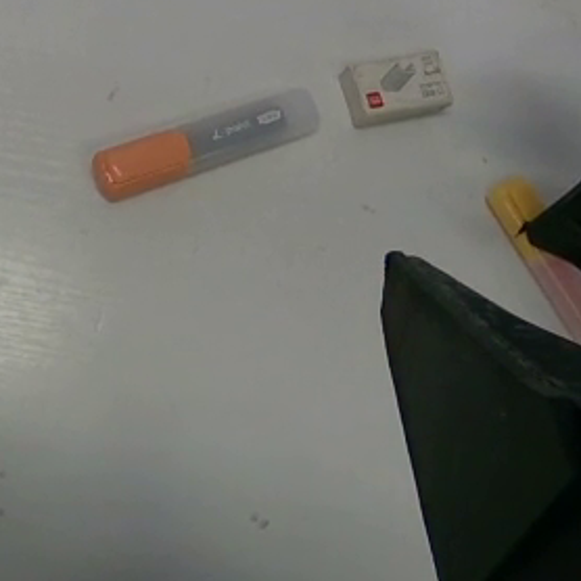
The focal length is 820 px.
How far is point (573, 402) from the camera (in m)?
0.08
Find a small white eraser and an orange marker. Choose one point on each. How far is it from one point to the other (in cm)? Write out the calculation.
Small white eraser: pixel (408, 84), depth ≈ 42.8 cm
Orange marker: pixel (130, 168), depth ≈ 38.1 cm
Difference in the image plane ≈ 14.8 cm
Depth difference = 42.8 - 38.1 = 4.7 cm
Distance = √(difference in the image plane² + depth difference²) = √(14.8² + 4.7²) = 15.5 cm
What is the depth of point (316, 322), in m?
0.40
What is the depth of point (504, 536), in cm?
9.1
